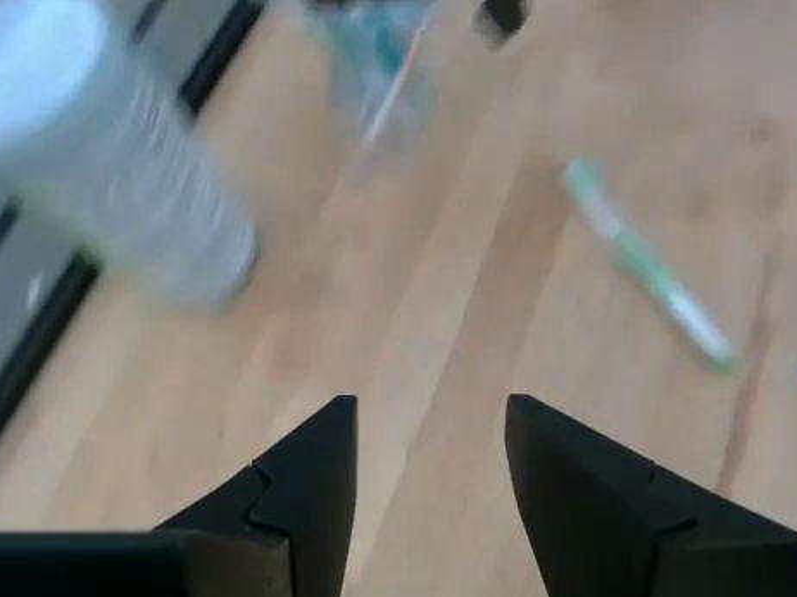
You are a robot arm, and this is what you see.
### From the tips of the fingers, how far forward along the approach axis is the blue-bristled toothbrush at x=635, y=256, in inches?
12.0

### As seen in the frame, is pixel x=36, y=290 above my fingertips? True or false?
True

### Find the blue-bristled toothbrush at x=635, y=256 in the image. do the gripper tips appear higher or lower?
Lower

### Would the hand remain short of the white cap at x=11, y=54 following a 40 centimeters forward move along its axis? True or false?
False

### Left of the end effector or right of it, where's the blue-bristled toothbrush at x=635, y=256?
right

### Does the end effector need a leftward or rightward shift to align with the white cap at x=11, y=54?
left

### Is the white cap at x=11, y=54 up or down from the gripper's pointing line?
up

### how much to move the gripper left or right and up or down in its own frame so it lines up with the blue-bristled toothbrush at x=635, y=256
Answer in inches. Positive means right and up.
7.0, -1.7

